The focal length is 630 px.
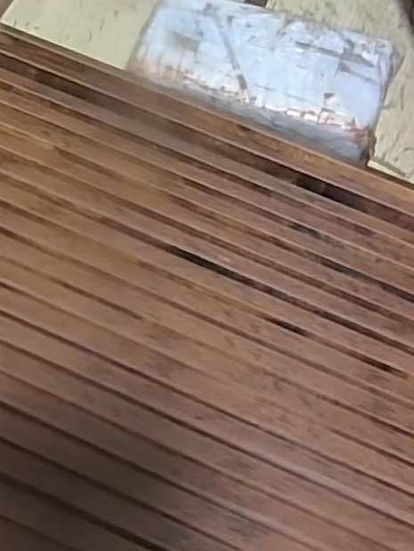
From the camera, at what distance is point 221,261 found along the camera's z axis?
0.443m

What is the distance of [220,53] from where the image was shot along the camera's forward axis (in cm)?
50.3

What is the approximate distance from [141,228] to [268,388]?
13.8 cm

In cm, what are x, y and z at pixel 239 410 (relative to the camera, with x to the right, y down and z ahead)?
(1.9, 8.2, 40.8)

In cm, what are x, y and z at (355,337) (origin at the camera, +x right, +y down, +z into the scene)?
(9.7, 3.9, 43.4)

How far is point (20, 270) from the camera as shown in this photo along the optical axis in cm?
42.2

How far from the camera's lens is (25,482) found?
378 mm

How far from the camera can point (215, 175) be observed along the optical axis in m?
0.468

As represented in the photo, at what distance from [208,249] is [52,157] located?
136mm

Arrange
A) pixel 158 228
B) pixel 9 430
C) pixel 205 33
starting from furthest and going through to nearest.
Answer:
pixel 205 33
pixel 158 228
pixel 9 430

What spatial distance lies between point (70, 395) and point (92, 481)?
0.051 metres

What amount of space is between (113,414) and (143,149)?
194mm

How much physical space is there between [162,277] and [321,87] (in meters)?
0.207

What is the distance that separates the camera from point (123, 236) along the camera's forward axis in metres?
0.441

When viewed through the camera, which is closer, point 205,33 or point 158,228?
point 158,228

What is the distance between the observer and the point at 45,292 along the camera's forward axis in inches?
16.49

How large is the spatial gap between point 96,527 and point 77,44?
1.357ft

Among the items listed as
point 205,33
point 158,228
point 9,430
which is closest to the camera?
point 9,430

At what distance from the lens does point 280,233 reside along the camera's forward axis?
1.497 ft

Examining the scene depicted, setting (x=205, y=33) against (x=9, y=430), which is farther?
(x=205, y=33)

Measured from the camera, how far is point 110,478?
1.261 feet

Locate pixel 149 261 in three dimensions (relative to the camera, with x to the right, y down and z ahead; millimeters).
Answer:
(-41, -11, 436)
